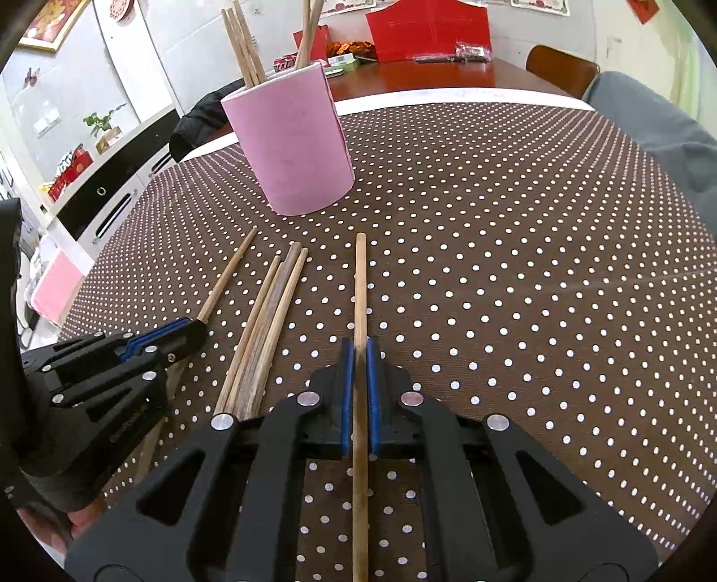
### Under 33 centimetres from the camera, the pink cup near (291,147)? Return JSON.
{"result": true}

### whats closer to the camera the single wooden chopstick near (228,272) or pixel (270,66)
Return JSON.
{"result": "single wooden chopstick near (228,272)"}

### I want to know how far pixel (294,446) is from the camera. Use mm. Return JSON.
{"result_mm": 58}

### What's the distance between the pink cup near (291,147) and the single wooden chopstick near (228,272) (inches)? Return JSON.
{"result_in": 3.9}

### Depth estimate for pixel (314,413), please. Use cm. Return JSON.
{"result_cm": 7.3}

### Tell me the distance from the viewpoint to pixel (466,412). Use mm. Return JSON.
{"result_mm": 99}

